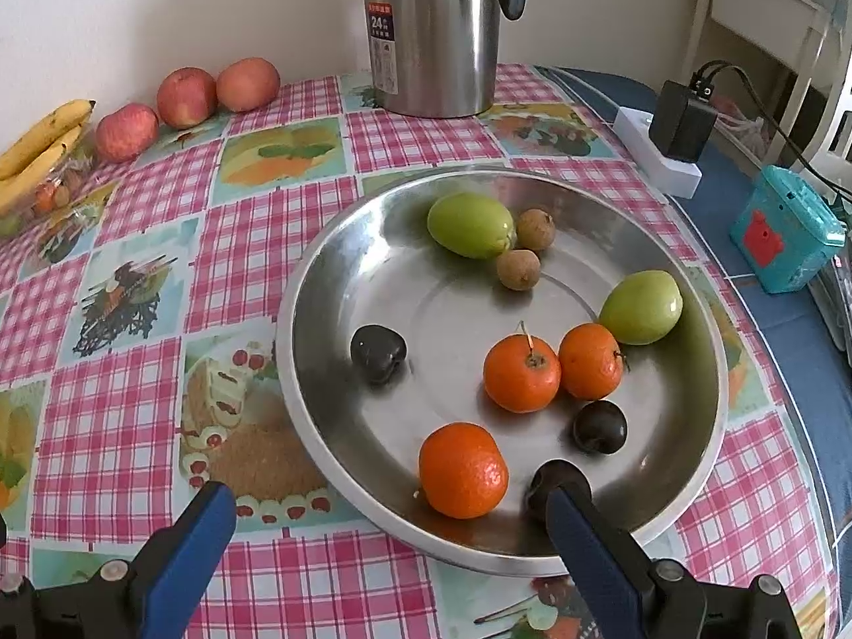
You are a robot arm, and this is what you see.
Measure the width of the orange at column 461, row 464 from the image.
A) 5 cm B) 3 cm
B
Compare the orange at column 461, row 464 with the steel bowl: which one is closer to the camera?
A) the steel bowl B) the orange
B
